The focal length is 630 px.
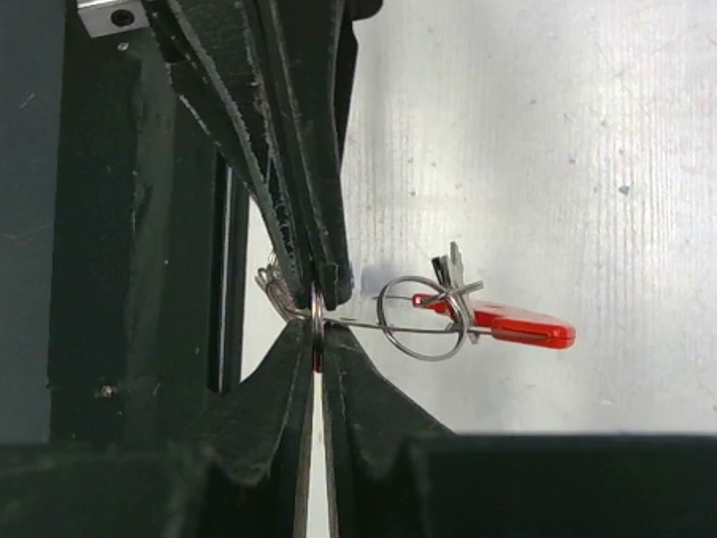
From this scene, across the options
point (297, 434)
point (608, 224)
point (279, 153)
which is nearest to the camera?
point (297, 434)

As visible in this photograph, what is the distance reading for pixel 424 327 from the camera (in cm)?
36.6

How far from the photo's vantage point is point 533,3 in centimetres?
35.1

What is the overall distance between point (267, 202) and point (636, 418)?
0.28 metres

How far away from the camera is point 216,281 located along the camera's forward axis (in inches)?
16.09

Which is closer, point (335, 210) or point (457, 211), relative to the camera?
point (335, 210)

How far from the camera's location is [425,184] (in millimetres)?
367

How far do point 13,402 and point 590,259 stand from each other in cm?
41.4

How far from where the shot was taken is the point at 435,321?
1.193 feet

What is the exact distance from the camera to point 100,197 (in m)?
0.43

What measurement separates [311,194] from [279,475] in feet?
0.20

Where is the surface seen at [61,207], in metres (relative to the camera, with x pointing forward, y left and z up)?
(0.446, 0.218, 0.045)

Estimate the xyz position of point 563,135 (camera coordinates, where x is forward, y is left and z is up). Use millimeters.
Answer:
(345, -112, 73)

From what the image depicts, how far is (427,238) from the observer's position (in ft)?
1.20

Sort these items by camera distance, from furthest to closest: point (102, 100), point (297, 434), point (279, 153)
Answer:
point (102, 100), point (279, 153), point (297, 434)

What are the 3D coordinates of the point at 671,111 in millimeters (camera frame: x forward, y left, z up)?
(330, -163, 82)

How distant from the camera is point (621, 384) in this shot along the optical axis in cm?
33.5

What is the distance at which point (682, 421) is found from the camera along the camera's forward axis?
0.33 m

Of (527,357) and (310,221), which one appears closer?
(310,221)

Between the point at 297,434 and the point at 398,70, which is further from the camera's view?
the point at 398,70

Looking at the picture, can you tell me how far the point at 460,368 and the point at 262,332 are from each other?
127mm

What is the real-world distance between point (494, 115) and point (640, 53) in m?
0.08

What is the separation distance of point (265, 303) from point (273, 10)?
30.0cm
